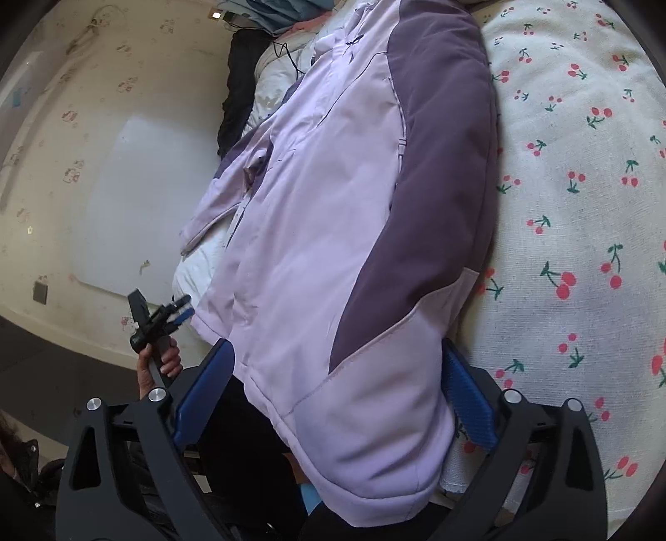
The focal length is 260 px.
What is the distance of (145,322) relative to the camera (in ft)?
1.297

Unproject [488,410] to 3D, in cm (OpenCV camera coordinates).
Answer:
(4.8, 4.2, 5.8)

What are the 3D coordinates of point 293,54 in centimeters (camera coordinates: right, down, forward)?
(-12.6, -73.0, 63.2)

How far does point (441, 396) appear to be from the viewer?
9.7 centimetres

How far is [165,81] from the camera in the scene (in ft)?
2.671

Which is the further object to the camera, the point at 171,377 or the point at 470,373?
the point at 171,377

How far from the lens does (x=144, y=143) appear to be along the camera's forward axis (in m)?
0.790

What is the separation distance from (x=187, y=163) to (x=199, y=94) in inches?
16.25

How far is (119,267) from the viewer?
742mm

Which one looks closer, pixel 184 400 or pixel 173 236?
pixel 184 400

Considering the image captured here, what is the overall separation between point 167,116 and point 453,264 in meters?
1.301

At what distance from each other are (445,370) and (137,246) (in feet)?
3.497

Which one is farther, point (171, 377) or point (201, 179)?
point (201, 179)

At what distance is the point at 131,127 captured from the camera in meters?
0.749

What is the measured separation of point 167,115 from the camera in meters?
0.844

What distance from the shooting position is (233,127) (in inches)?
32.92

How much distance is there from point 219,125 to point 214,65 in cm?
43.8
